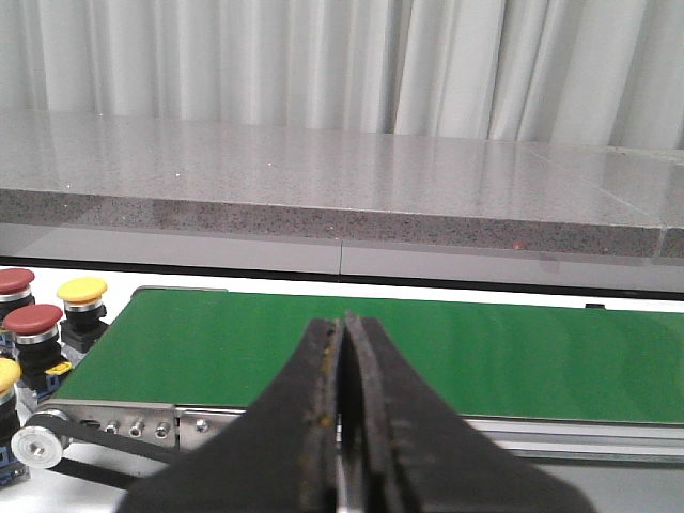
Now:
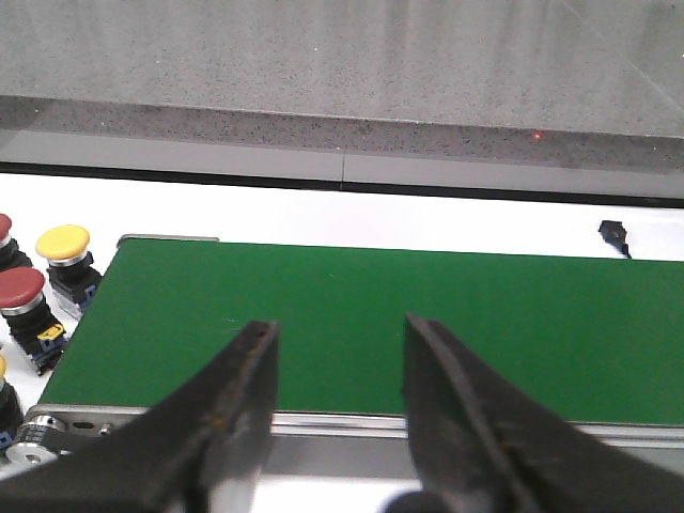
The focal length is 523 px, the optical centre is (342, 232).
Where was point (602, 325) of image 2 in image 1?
[592, 354]
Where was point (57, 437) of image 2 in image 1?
[63, 427]
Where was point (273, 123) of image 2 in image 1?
[278, 215]
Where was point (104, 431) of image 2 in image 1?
[111, 427]
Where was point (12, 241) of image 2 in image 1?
[30, 296]
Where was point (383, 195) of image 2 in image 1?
[378, 285]
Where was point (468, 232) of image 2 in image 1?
hidden
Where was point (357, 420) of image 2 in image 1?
hidden
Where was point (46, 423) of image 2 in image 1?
[56, 415]
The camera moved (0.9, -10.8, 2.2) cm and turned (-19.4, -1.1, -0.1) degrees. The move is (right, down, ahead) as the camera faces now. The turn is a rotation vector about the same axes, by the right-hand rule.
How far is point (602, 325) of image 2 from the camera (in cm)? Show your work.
Same point in image 1: (592, 354)
Lens distortion: small
Corrected for the turn = (592, 354) rotated by (19.4, 1.1, 0.1) degrees = (599, 175)
Parallax in y = 175 − 325 = -150 px
Pixels from centre = 175 − 232 = -57 px
Depth = (focal length × move down − pixels from centre × move ahead) ÷ parallax = (523 × (-10.8) − (-57) × 2.2) ÷ (-150) = (-5648.4 − (-125.4)) ÷ (-150) = -5523 ÷ (-150) = 36.8 cm
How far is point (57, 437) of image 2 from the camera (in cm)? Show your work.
Same point in image 1: (63, 427)
Lens distortion: small
Corrected for the turn = (63, 427) rotated by (19.4, 1.1, 0.1) degrees = (93, 240)
Parallax in y = 240 − 437 = -197 px
Pixels from centre = 240 − 232 = 8 px
Depth = (focal length × move down − pixels from centre × move ahead) ÷ parallax = (523 × (-10.8) − 8 × 2.2) ÷ (-197) = (-5648.4 − 17.6) ÷ (-197) = -5666 ÷ (-197) = 28.8 cm
